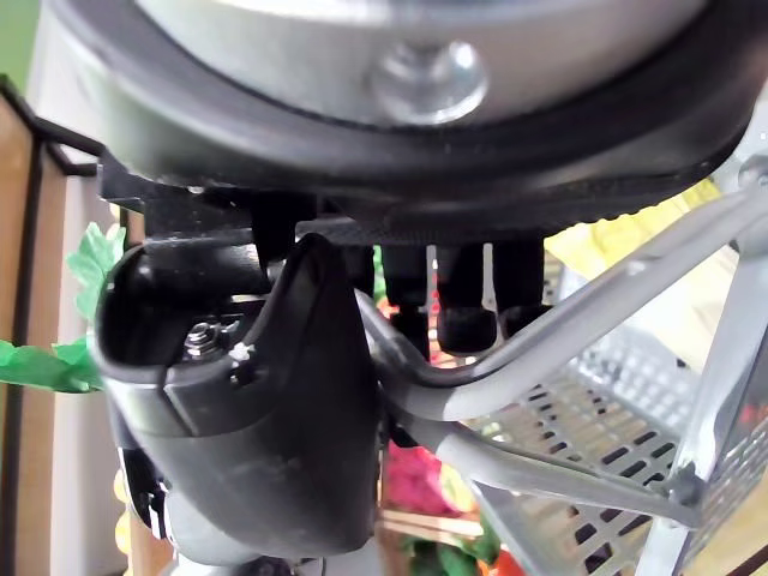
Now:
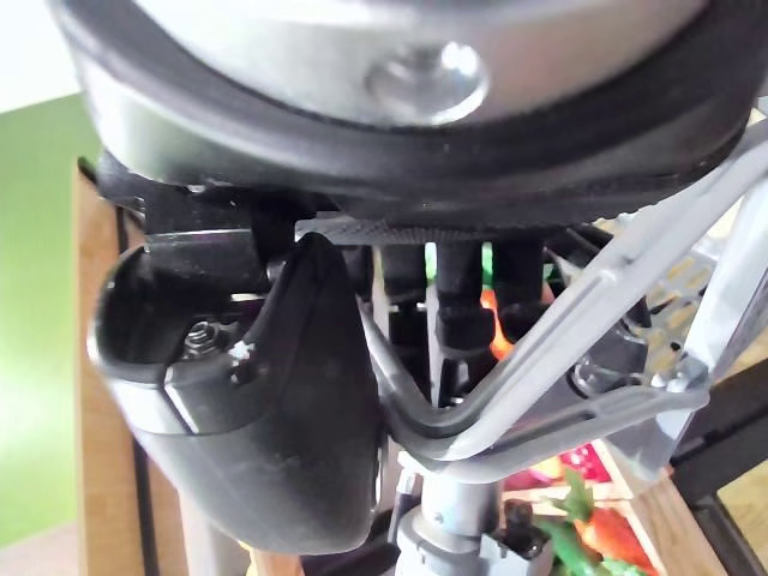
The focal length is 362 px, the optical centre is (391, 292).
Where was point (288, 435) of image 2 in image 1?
on the gripper
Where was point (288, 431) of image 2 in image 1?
on the gripper
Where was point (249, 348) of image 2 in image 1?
on the gripper
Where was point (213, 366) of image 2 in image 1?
on the gripper
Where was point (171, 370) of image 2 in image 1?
on the gripper
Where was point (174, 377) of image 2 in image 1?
on the gripper
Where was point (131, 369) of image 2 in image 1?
on the gripper
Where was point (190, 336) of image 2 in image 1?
on the gripper
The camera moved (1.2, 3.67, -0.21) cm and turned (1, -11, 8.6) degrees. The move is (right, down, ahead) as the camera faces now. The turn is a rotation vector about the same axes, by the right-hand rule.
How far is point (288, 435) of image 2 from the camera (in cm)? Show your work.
In image 1: it moves with the camera, so can't triangulate
Depth by eye ≈ 5.6 cm
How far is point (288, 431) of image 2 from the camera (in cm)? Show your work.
In image 1: it moves with the camera, so can't triangulate
Depth by eye ≈ 5.5 cm
